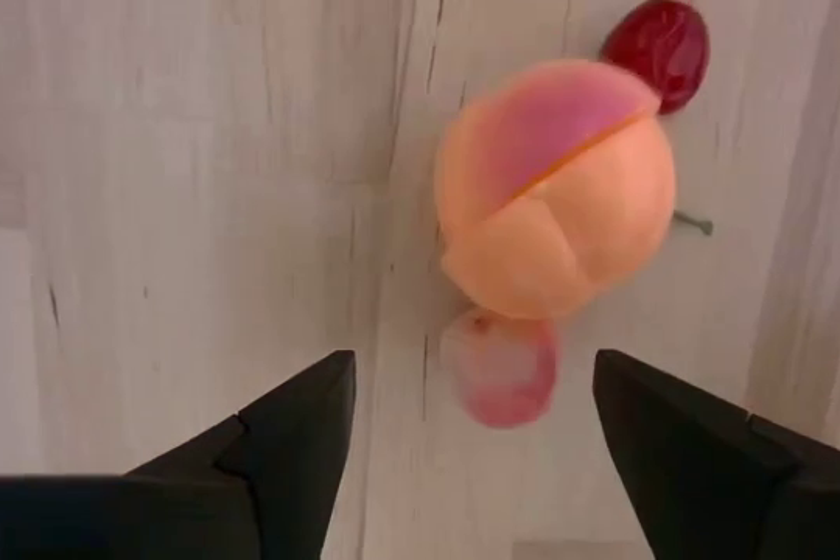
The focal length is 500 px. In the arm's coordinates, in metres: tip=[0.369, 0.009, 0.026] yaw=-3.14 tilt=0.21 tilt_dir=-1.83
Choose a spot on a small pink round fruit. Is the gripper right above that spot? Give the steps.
Small pink round fruit: pixel (495, 349)
Spot straight below the gripper: (472, 342)
Gap right in the picture ≈ 0.006 m
Gap up in the picture ≈ -0.001 m
Picture right, in the arm's axes = (cos(yaw), sin(yaw)) = (cos(-3.14), sin(-3.14)) = (-1.000, -0.002)
Picture up, in the arm's axes = (-sin(yaw), cos(yaw)) = (0.002, -1.000)
Move = gap right · picture right + gap up · picture up = 0.006 · (-1.000, -0.002) + (-0.001) · (0.002, -1.000) = (-0.006, 0.001) m
Target = tip + move = (0.369, 0.009) + (-0.006, 0.001) = (0.363, 0.010) m
Distance to move = √((-0.006)² + 0.001²) = 0.006 m
Lined up (within 0.02 m)? 0.006 < 0.02, so yes
